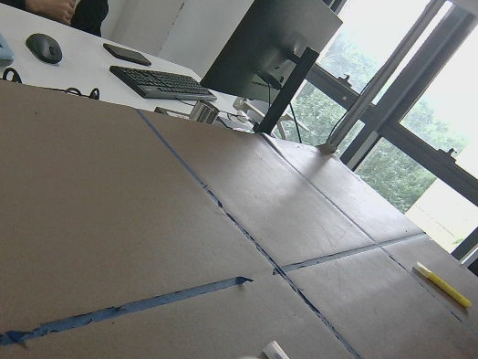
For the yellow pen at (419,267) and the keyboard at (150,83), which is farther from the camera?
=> The keyboard is farther.
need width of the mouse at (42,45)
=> Just about 0.082 m.
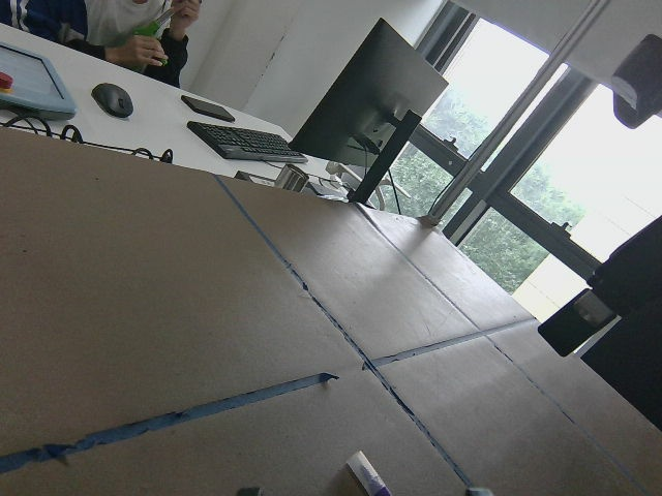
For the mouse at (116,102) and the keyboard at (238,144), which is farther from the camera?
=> The keyboard is farther.
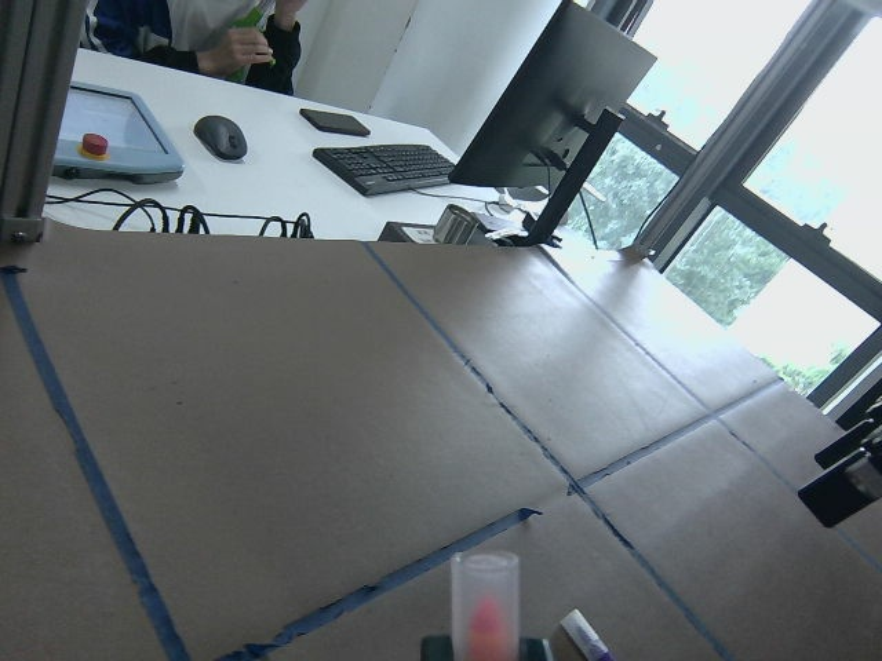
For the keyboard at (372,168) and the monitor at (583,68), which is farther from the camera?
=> The keyboard is farther.
